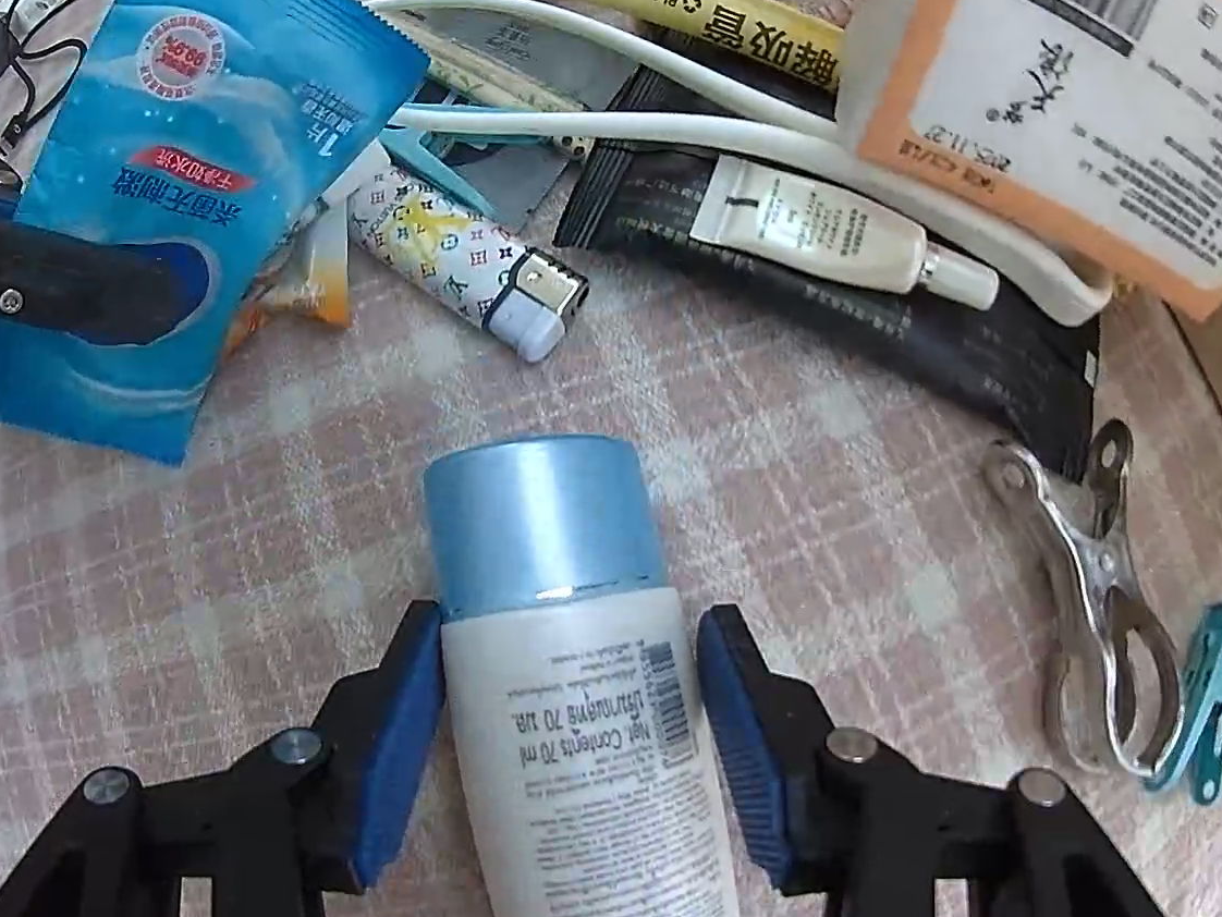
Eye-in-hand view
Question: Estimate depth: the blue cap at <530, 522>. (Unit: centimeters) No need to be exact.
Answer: 11 centimeters.

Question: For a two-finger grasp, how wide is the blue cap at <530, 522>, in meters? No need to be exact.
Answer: 0.03 meters.

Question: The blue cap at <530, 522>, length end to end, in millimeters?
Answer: 39 millimeters.

